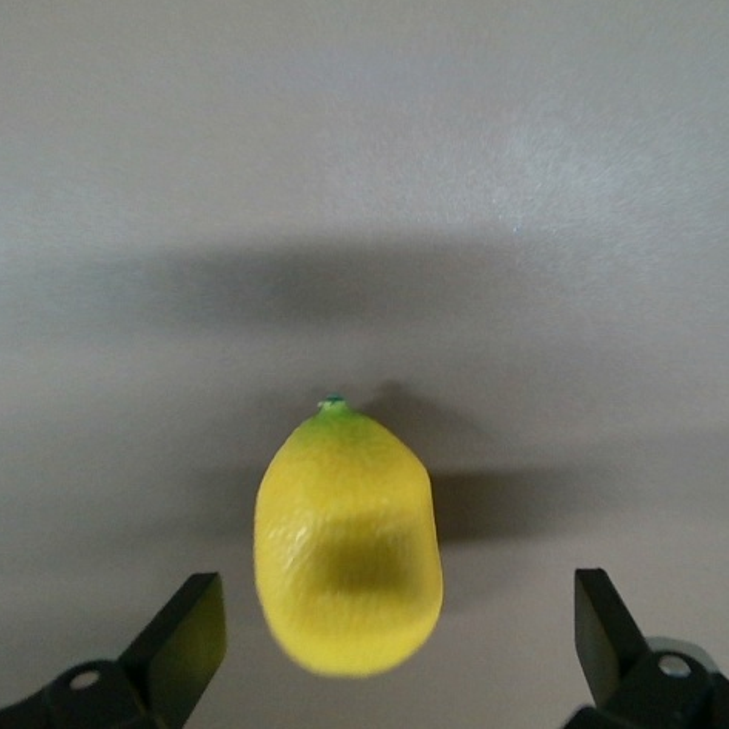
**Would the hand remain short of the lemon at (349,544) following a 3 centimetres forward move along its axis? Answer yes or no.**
No

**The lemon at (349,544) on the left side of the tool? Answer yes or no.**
Yes

